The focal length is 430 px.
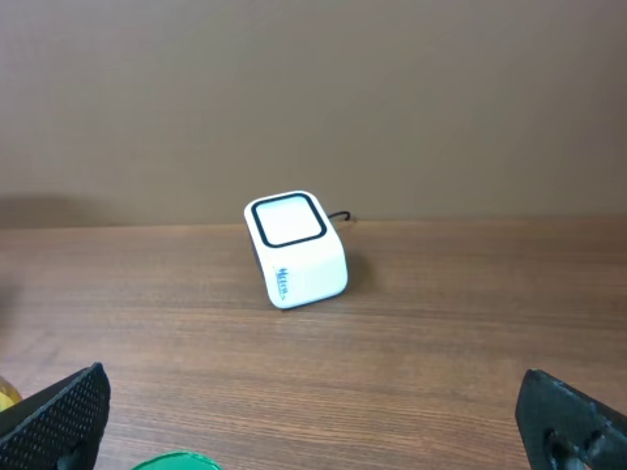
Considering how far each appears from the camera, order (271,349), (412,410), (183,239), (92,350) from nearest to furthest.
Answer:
(412,410), (271,349), (92,350), (183,239)

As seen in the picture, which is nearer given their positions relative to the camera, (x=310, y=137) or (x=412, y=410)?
(x=412, y=410)

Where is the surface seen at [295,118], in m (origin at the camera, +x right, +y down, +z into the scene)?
(-0.024, -0.162, 0.587)

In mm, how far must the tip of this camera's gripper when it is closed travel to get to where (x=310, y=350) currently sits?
300

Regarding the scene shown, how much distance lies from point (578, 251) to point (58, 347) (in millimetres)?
581

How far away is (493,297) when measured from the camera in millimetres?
427

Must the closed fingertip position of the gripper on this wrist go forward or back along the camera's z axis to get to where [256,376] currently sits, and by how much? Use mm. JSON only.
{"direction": "forward", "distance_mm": 270}

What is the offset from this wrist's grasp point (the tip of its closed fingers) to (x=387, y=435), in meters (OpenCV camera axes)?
(0.052, 0.106, 0.202)

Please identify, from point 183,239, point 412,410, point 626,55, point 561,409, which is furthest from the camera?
point 183,239

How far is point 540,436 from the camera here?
0.086m

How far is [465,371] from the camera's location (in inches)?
13.43

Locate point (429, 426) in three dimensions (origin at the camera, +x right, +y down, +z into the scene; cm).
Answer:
(8.2, 13.6, 30.0)

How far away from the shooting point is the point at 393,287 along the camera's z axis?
0.463 meters

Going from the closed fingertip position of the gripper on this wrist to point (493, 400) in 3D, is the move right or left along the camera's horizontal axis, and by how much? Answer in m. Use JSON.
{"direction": "right", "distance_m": 0.133}

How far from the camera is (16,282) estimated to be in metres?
0.587

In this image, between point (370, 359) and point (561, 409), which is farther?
point (370, 359)

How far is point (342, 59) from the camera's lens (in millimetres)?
539

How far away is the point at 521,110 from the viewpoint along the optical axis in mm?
522

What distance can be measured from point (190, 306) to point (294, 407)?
20.3 cm

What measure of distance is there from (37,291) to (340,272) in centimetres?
40.8

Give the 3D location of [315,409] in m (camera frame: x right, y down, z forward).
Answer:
(0.002, 0.134, 0.325)

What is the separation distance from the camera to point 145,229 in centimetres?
71.0

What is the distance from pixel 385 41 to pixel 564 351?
39.5 cm

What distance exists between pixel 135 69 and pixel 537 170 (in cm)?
57.2

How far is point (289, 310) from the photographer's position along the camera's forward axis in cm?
44.8

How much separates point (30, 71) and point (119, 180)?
0.204 metres

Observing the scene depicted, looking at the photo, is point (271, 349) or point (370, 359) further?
point (271, 349)
